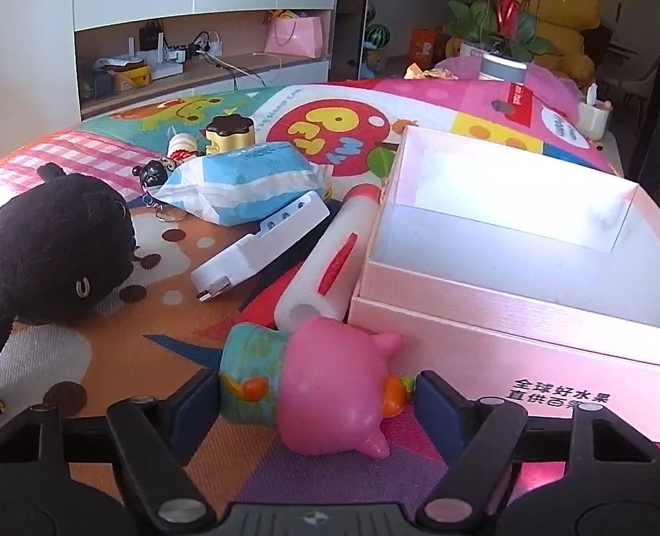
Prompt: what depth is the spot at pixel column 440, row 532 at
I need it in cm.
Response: 5.3 cm

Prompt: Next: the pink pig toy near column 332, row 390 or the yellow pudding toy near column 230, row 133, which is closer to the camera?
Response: the pink pig toy

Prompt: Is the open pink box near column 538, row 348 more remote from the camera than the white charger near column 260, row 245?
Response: no

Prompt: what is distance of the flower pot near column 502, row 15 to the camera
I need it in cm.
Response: 119.2 cm

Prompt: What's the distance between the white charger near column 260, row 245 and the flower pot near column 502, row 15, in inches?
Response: 54.3 in

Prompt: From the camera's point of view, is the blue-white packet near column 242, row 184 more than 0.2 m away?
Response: yes

